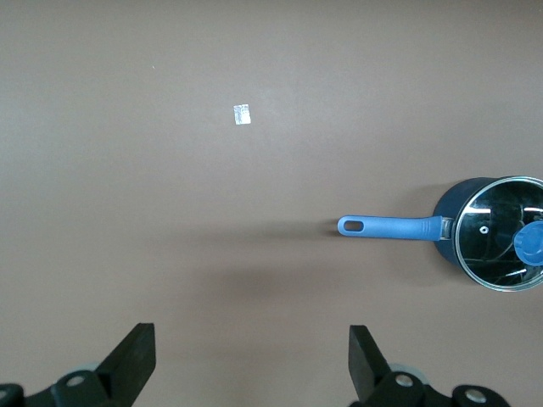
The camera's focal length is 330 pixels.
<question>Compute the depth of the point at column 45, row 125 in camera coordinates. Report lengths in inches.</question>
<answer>21.2 in</answer>
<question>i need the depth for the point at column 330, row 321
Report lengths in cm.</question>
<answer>57.9 cm</answer>
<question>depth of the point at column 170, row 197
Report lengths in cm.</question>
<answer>55.3 cm</answer>
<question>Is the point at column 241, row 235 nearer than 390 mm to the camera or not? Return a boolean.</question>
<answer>false</answer>
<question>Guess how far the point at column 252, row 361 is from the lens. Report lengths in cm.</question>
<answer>59.0 cm</answer>
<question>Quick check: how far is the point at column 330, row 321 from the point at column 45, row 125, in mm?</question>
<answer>586 mm</answer>
